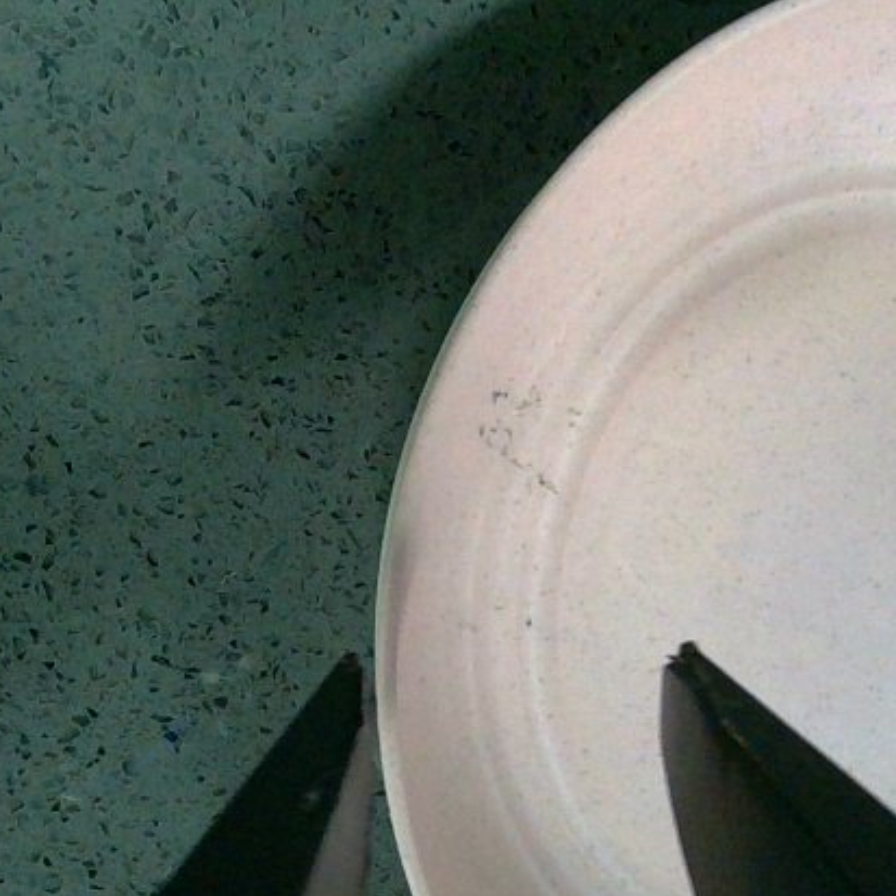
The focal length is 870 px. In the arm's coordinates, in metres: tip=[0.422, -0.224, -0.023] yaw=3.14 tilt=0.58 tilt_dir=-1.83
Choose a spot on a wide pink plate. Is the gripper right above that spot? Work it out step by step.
Wide pink plate: pixel (821, 461)
Spot straight below the gripper: (434, 633)
Error right in the image ≈ 0.080 m
Error up in the image ≈ 0.032 m
Image right, in the arm's axes = (cos(yaw), sin(yaw)) = (cos(3.14), sin(3.14)) = (-1.000, 0.002)
Image up, in the arm's axes = (-sin(yaw), cos(yaw)) = (-0.002, -1.000)
Move = error right × image right + error up × image up = 0.080 × (-1.000, 0.002) + 0.032 × (-0.002, -1.000) = (-0.080, -0.032) m
Goal = tip + move = (0.422, -0.224) + (-0.080, -0.032) = (0.342, -0.256) m
Distance to move = √((-0.080)² + (-0.032)²) = 0.086 m
Lined up (within 0.02 m)? 0.086 ≥ 0.02, so no
